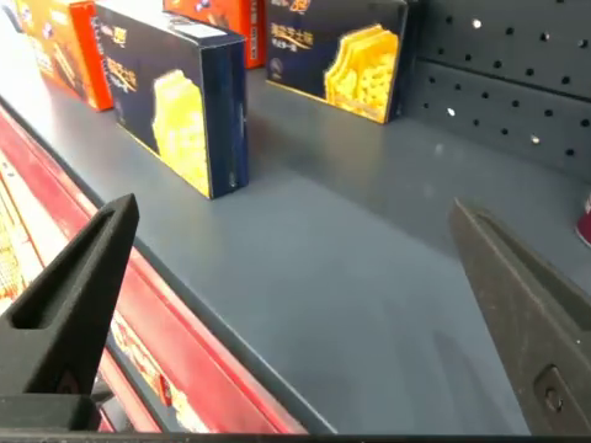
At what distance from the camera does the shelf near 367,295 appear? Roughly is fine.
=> 9 inches
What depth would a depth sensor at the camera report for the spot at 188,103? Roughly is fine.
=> 10 inches
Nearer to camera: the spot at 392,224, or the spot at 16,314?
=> the spot at 16,314
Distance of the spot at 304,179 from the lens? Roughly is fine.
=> 12 inches
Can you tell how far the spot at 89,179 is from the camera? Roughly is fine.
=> 12 inches
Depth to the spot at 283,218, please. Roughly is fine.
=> 11 inches
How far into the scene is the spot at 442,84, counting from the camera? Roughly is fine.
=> 15 inches
